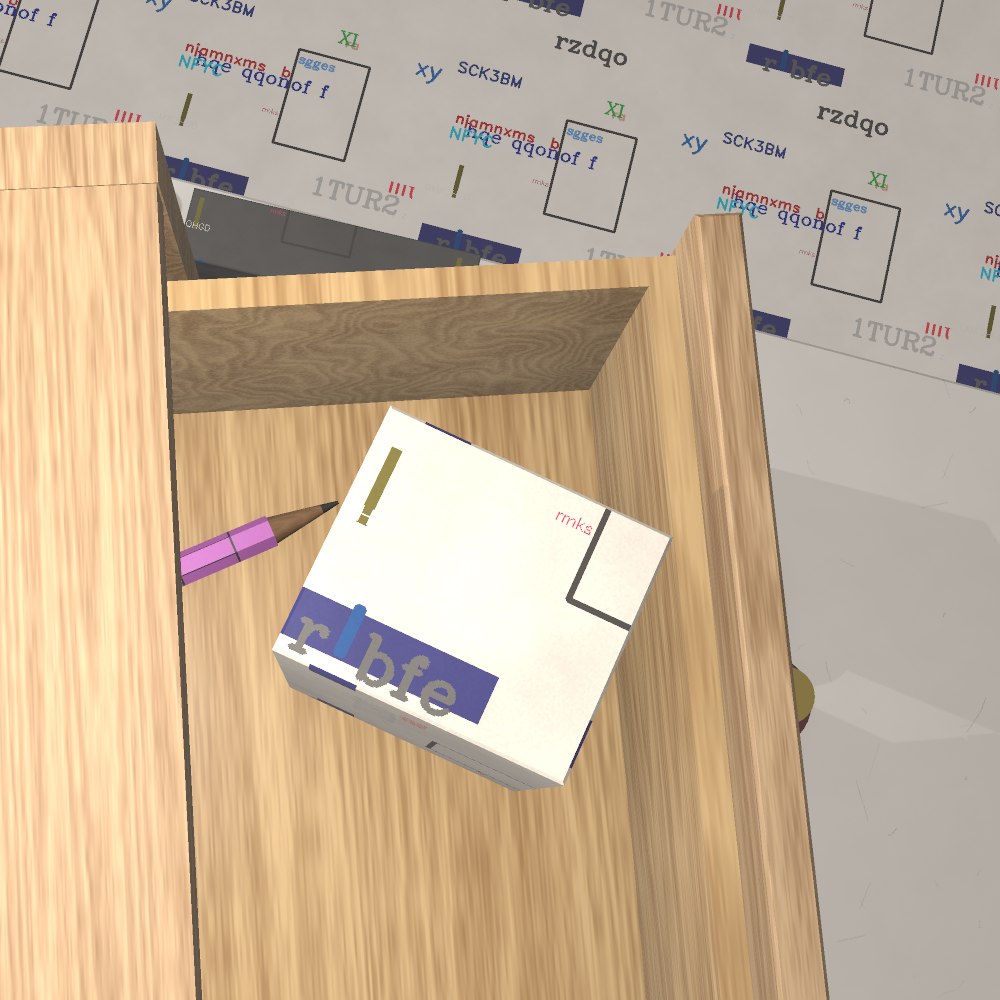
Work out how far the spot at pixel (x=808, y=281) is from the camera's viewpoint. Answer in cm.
200.8 cm
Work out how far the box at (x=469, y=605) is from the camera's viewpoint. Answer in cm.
40.6 cm
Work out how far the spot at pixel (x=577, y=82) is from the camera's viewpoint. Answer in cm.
202.8 cm
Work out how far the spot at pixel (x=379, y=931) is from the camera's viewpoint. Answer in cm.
51.3 cm
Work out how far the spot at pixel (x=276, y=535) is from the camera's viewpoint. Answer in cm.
52.3 cm
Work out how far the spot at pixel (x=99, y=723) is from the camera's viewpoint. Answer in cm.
36.6 cm
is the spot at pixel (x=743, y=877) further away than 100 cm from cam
no
